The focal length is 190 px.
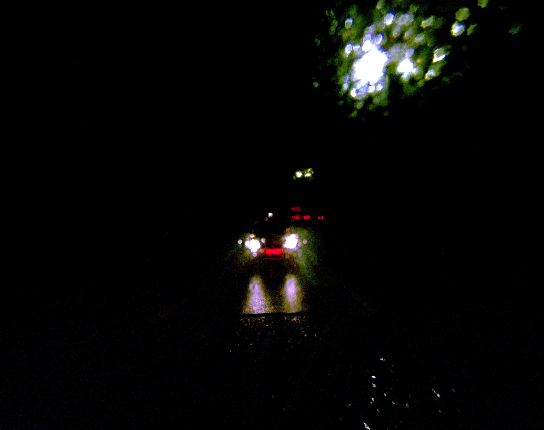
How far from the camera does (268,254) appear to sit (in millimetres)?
5868

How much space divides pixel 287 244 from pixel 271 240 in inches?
22.3

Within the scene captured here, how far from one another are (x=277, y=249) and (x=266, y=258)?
43 centimetres

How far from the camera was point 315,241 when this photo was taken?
11.5 m

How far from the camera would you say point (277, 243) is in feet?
19.8

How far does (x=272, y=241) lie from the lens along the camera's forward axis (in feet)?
19.5

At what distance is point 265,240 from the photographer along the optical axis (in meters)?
6.33

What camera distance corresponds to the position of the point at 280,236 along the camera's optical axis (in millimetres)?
5953

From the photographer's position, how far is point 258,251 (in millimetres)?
6117

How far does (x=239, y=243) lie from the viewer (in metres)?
12.2

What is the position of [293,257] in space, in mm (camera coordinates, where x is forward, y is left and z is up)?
(6061, -639, -1269)

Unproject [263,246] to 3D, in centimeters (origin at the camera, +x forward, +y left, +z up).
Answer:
(603, 31, -92)

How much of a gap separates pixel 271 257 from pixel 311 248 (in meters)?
3.95

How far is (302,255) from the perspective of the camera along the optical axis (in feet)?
26.0

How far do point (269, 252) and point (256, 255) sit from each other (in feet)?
1.36

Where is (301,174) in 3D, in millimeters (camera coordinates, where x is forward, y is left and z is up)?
(40629, -5953, 9044)
